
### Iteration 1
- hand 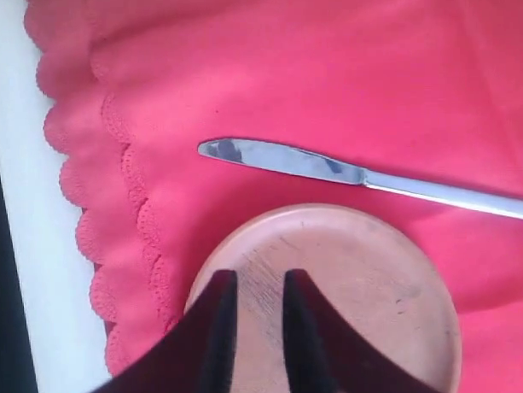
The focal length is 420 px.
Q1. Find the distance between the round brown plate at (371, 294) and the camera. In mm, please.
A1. 230 mm

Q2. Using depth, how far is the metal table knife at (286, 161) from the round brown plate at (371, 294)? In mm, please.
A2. 90 mm

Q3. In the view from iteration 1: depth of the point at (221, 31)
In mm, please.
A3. 266 mm


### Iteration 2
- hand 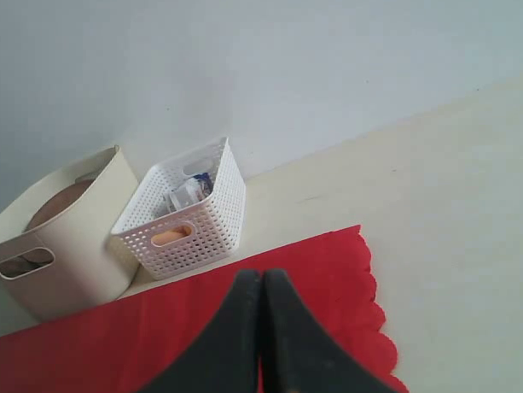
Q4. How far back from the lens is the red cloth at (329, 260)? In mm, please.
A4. 441 mm

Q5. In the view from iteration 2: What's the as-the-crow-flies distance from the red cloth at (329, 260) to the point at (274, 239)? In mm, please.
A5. 117 mm


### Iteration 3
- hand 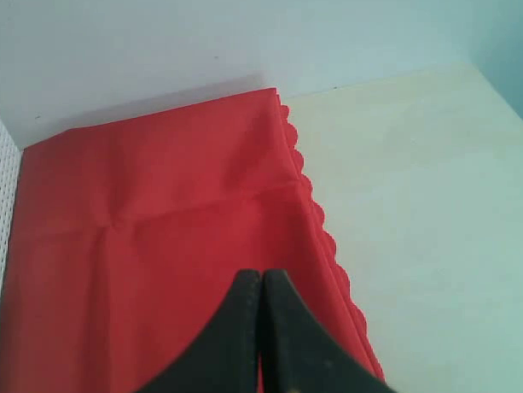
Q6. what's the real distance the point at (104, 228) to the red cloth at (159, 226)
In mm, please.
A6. 54 mm

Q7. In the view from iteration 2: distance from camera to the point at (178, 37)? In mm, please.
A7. 607 mm

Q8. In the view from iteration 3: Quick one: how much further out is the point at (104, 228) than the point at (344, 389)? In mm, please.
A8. 355 mm

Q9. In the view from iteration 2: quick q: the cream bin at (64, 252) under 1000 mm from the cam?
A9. yes

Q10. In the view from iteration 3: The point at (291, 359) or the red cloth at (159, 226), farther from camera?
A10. the red cloth at (159, 226)

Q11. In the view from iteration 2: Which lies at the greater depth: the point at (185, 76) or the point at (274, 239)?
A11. the point at (185, 76)

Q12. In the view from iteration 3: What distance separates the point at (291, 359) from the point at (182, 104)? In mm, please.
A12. 473 mm

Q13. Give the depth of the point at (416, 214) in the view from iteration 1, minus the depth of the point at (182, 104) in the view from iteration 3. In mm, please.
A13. -263 mm

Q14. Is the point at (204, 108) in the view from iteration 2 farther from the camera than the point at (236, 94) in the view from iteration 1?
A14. yes

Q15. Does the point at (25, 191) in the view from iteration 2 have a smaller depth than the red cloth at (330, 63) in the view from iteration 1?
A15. no

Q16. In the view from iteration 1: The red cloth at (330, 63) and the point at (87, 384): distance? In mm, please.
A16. 243 mm

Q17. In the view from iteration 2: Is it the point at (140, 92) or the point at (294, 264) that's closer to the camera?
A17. the point at (294, 264)

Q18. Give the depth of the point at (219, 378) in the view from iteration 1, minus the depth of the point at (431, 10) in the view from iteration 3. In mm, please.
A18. -394 mm

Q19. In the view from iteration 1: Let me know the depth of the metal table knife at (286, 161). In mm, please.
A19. 256 mm

